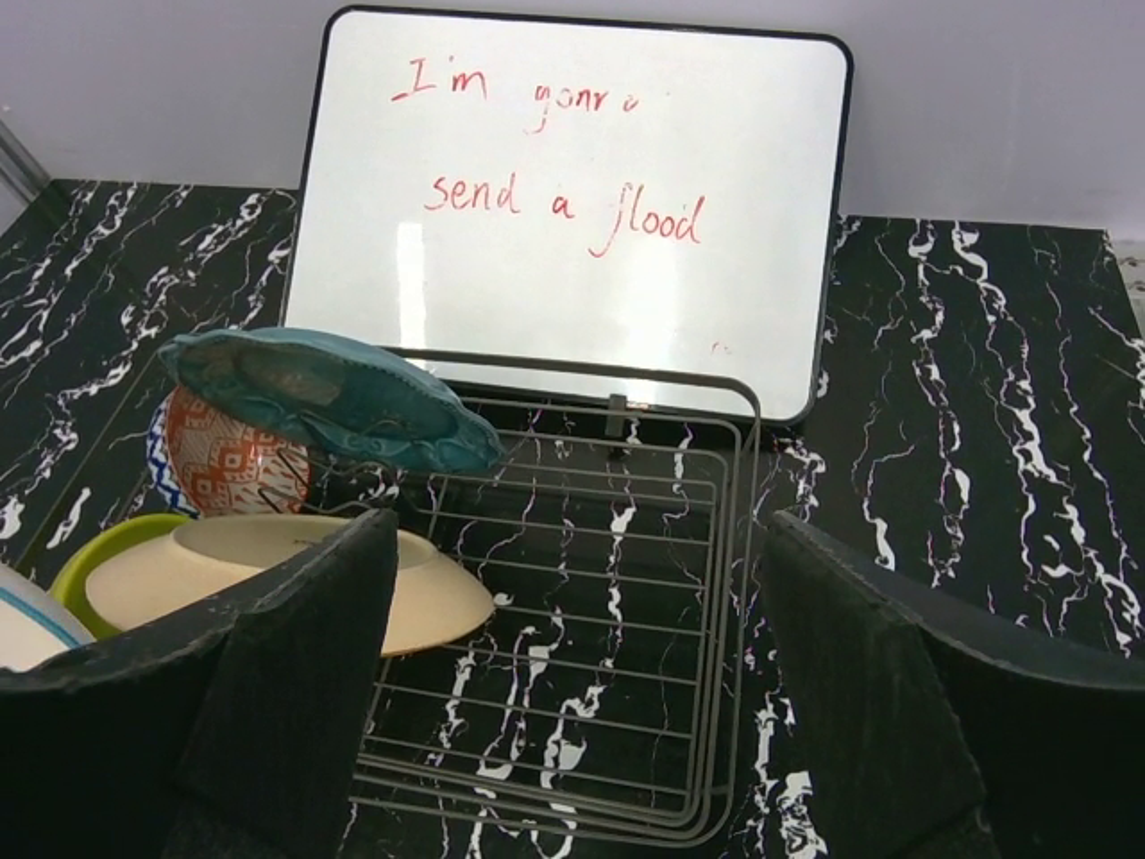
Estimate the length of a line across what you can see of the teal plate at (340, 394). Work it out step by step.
Physical size ≈ 18.6 cm
Edge pixels: (165, 344), (500, 442)
Size in the image = √((500 - 165)² + (442 - 344)²) = 349 px
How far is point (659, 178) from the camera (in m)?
0.530
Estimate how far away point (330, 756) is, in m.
0.110
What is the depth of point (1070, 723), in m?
0.054
